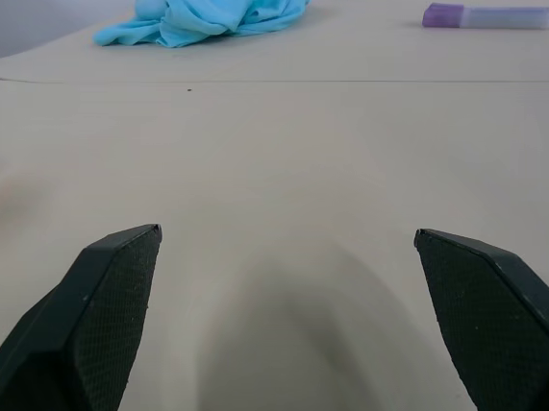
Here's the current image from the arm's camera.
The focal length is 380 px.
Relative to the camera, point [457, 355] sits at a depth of 8.2cm.
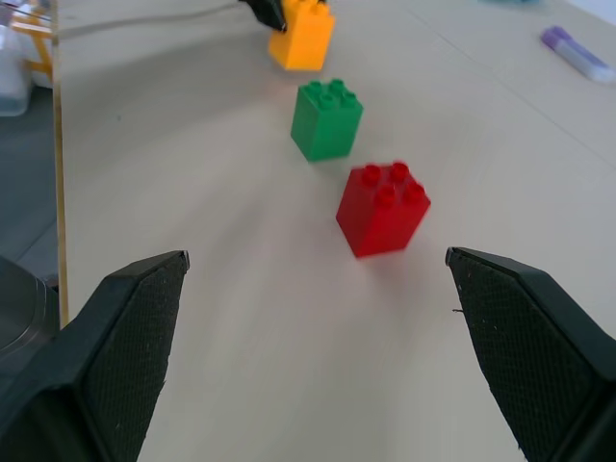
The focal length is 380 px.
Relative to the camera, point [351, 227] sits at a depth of 20.4cm.
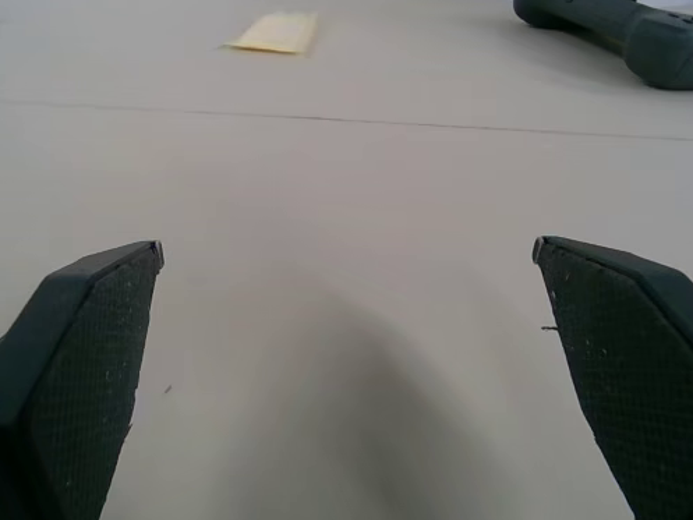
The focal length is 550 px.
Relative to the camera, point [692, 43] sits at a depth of 33.4cm.
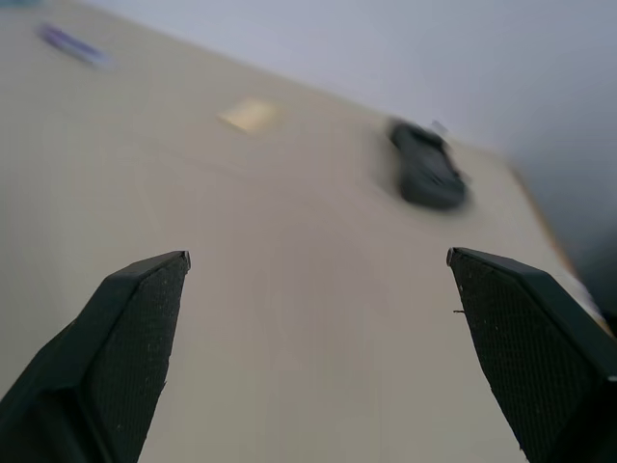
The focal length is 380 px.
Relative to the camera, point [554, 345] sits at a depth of 6.3cm.
